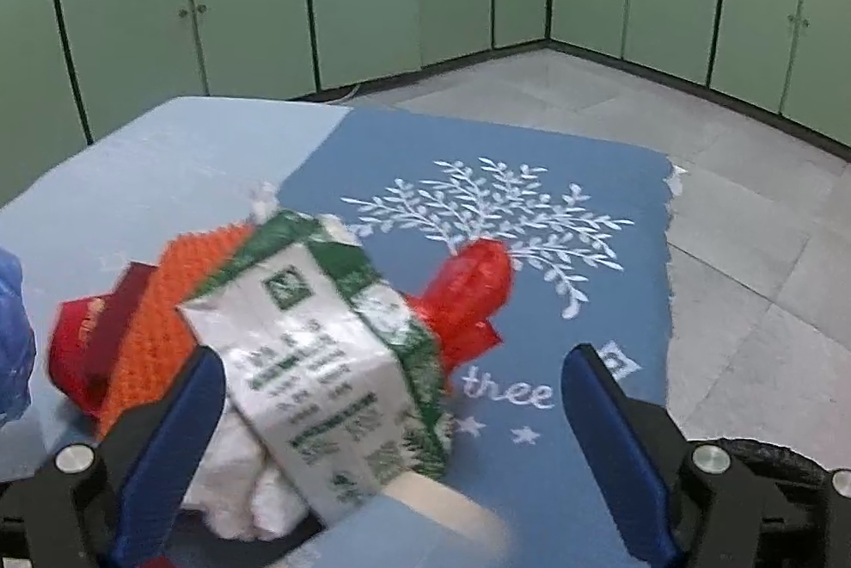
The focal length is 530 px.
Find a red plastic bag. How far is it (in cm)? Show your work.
Position in the image: (470, 287)
Opposite edges: (430, 329), (513, 275)
Apparent span = √((513 − 430)² + (329 − 275)²) = 99 px
Real span ≈ 3.6 cm
Distance = focal length × real span ÷ apparent span = 530 × 3.6 ÷ 99 = 19.3 cm
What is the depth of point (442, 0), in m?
2.062
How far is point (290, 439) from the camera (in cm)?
15.9
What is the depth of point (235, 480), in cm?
14.4
